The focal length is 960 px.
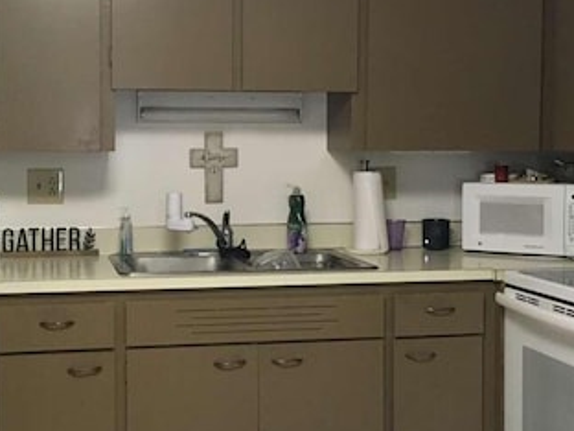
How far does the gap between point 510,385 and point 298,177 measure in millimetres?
1056

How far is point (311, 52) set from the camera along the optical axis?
3.19 metres

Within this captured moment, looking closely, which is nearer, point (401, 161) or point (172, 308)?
point (172, 308)

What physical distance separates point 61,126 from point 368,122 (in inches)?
40.2

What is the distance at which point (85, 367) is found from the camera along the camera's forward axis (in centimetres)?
279

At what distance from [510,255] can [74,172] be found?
1.53 metres

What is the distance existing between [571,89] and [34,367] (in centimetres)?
198

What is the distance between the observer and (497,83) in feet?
11.0

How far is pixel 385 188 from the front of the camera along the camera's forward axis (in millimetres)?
3603

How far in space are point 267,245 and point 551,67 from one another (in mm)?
1183

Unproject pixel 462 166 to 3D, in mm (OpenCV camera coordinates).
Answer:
(669, -187, 3689)

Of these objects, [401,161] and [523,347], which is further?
[401,161]

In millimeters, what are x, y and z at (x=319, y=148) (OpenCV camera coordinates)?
(118, -248, 3541)

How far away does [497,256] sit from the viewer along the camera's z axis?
3.31m

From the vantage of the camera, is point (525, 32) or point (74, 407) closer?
point (74, 407)

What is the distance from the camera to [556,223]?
321cm

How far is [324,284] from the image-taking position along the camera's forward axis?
2.93 m

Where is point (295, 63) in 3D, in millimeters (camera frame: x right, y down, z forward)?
(27, -506, 3186)

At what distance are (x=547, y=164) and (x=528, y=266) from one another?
0.81m

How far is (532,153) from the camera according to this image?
3716 millimetres

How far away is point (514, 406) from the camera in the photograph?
3.02 m
